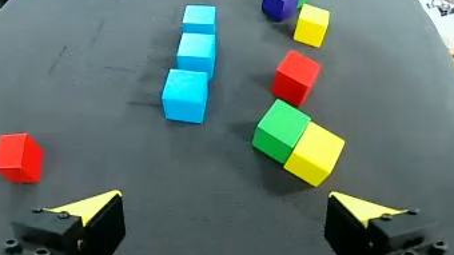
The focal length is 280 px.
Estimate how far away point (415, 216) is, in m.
0.065
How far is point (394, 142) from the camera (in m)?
0.222
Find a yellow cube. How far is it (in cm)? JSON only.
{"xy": [315, 154], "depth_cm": 18.3}
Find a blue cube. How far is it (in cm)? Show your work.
Location: (186, 88)
Endpoints: (181, 120), (188, 71)
Span in the image = sqrt((188 - 181)^2 + (120 - 71)^2) = 49 px
Actual span ≈ 3.9 cm
Distance from the camera = focal length * actual span / span in the image = 280 * 3.9 / 49 = 22.3 cm
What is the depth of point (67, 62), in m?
0.263
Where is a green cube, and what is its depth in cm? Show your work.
Location: (281, 128)
Endpoints: (265, 154), (293, 107)
Span in the image = sqrt((293 - 265)^2 + (154 - 107)^2) = 55 px
Actual span ≈ 4.1 cm
Distance from the camera = focal length * actual span / span in the image = 280 * 4.1 / 55 = 20.9 cm
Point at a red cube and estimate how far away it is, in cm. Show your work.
Location: (298, 71)
Endpoints: (277, 69), (311, 87)
Span in the image = sqrt((311 - 277)^2 + (87 - 69)^2) = 38 px
Actual span ≈ 3.2 cm
Distance from the camera = focal length * actual span / span in the image = 280 * 3.2 / 38 = 23.6 cm
